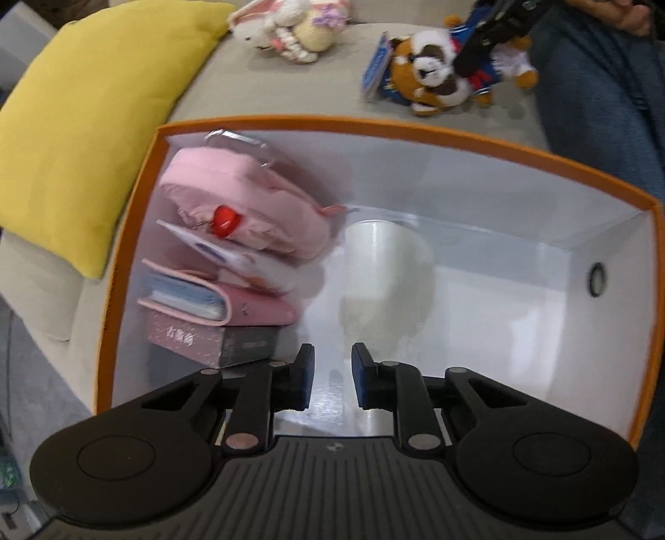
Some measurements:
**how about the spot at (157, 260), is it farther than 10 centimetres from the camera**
Yes.

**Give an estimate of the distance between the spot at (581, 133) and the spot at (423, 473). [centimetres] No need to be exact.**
Roughly 25 centimetres.

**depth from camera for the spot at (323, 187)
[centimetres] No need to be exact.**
Roughly 21 centimetres.

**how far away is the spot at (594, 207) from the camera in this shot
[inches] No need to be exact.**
Roughly 5 inches.

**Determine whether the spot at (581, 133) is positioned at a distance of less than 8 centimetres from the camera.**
No.

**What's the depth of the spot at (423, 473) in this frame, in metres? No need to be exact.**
Roughly 0.05 metres.

